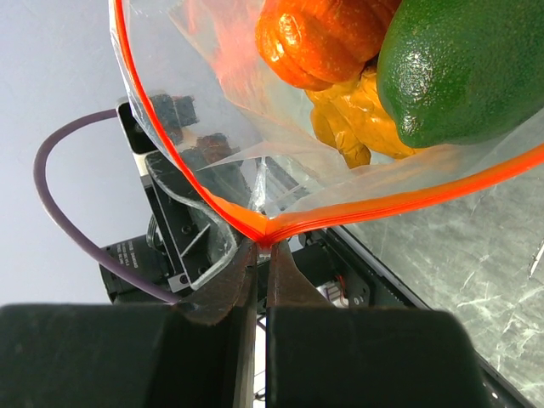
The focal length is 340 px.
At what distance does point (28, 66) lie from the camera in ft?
1.582

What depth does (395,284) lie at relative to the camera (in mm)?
389

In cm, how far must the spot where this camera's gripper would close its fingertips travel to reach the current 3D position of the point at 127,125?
17.6

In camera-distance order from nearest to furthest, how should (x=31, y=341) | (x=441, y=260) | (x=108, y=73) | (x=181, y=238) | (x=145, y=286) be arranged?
1. (x=31, y=341)
2. (x=181, y=238)
3. (x=145, y=286)
4. (x=441, y=260)
5. (x=108, y=73)

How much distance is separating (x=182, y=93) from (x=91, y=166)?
40.5 centimetres

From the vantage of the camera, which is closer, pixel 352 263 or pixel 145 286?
pixel 145 286

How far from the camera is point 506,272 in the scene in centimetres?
24.5

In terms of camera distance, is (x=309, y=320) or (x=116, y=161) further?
(x=116, y=161)

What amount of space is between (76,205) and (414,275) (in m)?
0.571

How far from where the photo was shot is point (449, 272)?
0.984ft

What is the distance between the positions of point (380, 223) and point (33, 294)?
667 mm

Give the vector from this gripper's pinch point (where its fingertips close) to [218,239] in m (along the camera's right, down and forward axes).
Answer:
(-0.030, 0.003, 0.048)

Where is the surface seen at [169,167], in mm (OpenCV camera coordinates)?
(-77, -24, 234)

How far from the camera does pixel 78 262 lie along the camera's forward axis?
65.1cm

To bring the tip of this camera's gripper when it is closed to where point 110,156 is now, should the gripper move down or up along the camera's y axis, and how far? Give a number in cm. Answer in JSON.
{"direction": "up", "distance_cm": 9.9}

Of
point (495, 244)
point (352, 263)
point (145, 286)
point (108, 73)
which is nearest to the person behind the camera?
point (495, 244)

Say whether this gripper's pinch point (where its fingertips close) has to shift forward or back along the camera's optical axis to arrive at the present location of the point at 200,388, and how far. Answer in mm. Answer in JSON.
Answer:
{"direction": "back", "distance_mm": 104}

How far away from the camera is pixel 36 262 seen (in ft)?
2.028

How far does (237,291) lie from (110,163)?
0.589m

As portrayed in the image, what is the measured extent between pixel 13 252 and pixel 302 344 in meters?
0.743

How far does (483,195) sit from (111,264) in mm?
294

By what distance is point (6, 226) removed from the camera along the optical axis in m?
0.570

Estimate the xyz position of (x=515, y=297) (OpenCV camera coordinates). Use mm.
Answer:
(175, 71, 244)

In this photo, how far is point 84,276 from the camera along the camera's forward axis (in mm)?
670

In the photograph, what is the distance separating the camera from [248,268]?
0.337 ft

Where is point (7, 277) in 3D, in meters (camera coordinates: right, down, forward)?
(-0.501, 0.139, 0.609)

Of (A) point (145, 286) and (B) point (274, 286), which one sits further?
(A) point (145, 286)
